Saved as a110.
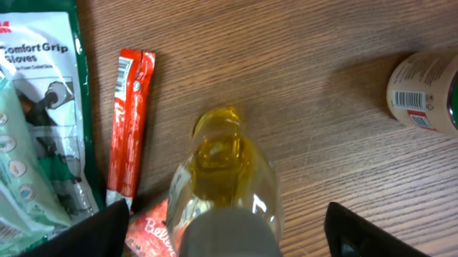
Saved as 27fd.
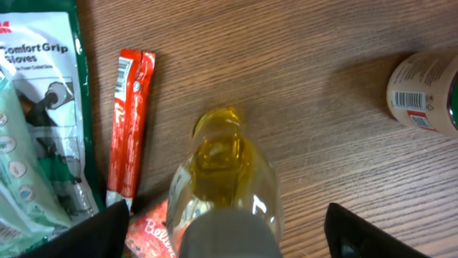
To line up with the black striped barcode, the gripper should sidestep right.
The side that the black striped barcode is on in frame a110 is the right.
